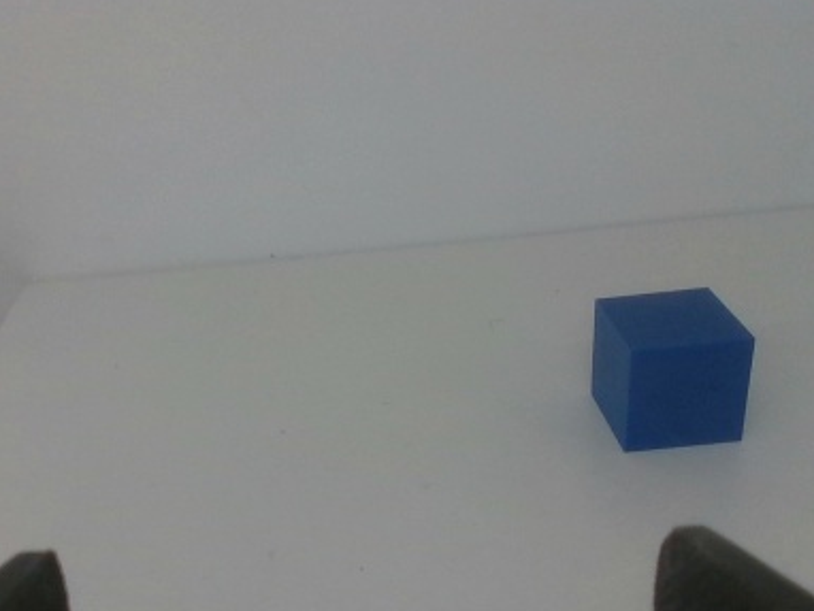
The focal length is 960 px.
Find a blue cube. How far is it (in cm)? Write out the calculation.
Position in the image: (672, 341)
Edge pixels: (593, 376), (750, 362)
Span in the image = sqrt((750 - 593)^2 + (376 - 362)^2) = 158 px
Actual span: about 6.6 cm
Distance from the camera = focal length * actual span / span in the image = 960 * 6.6 / 158 = 40.1 cm
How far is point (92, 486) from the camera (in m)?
0.423
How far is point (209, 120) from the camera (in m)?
0.586
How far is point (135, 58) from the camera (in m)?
0.569
